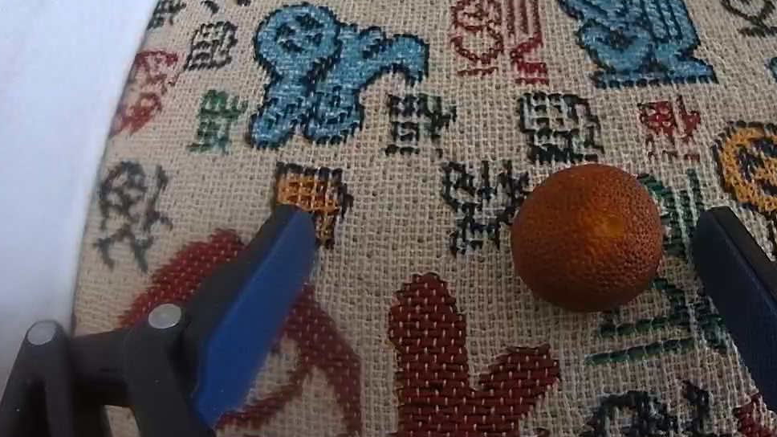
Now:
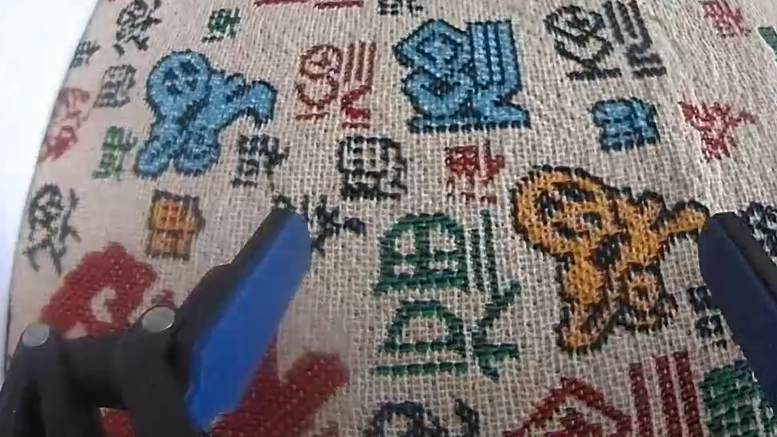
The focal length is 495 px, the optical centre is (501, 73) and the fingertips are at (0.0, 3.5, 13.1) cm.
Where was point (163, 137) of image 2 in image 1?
[283, 100]
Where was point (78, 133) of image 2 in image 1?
[163, 101]
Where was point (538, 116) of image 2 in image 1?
[722, 71]
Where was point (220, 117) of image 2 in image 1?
[358, 75]
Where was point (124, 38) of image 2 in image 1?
out of view
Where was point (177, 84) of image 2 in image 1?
[295, 40]
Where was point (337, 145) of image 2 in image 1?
[514, 102]
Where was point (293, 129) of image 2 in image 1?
[456, 87]
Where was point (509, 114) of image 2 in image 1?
[694, 69]
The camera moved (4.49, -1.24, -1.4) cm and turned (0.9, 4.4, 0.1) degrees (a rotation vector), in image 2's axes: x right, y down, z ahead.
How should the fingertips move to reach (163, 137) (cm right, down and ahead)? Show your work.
Same point in image 1: (283, 100)
Lens distortion: too large to triangulate
Estimated depth ≈ 14.4 cm
Right of the camera ≈ -11.9 cm
Down from the camera ≈ 2.3 cm
Offset = (right, down, depth) − fingertips = (-11.9, 2.3, 14.4) − (0.0, 3.5, 13.1) = (-11.9, -1.2, 1.3) cm
Between the fingers? no
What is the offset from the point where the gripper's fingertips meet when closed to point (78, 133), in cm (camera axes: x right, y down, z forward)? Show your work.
Same point in image 1: (163, 101)
Lens distortion: too large to triangulate
Estimated depth ≈ 14.0 cm
Right of the camera ≈ -16.6 cm
Down from the camera ≈ 2.4 cm
Offset = (right, down, depth) − fingertips = (-16.6, 2.4, 14.0) − (0.0, 3.5, 13.1) = (-16.6, -1.1, 0.9) cm
Between the fingers? no
